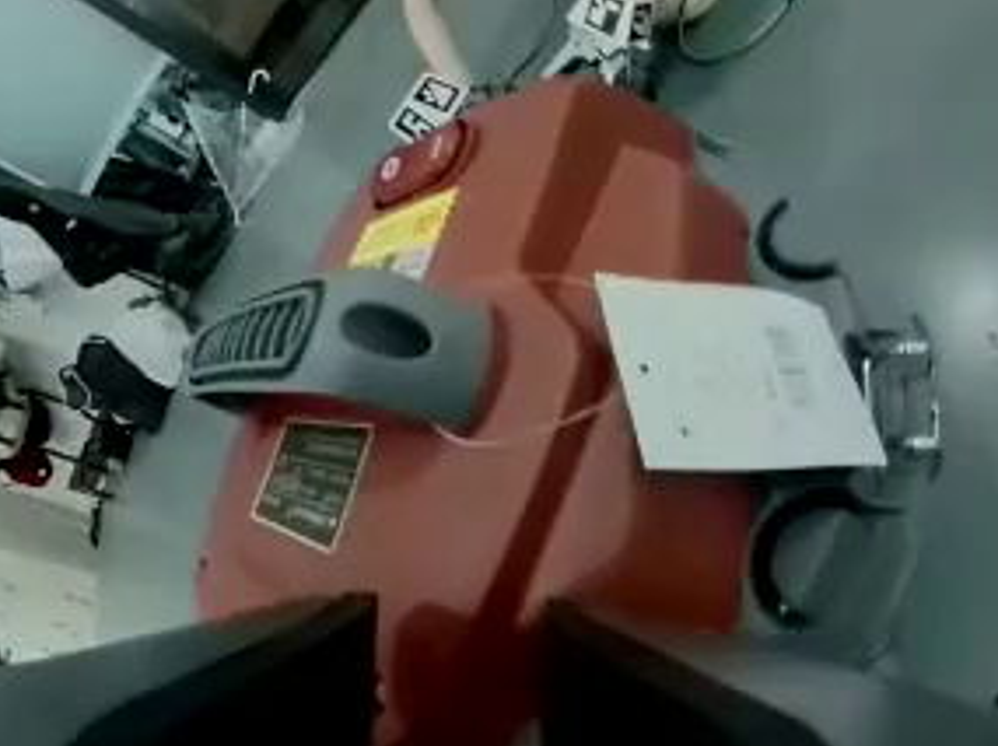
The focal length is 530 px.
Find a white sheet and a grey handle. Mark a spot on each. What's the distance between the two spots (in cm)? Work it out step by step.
White sheet: pixel (733, 380), depth: about 12.8 cm
Grey handle: pixel (344, 348), depth: about 12.0 cm
Offset across the image: about 9.7 cm
Depth offset = 12.8 - 12.0 = 0.8 cm
Distance = sqrt(offset across the image^2 + depth offset^2) = sqrt(9.7^2 + 0.8^2) = 9.7 cm
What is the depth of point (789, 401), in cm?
12.8
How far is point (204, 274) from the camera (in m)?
2.301
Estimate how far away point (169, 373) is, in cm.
200.1
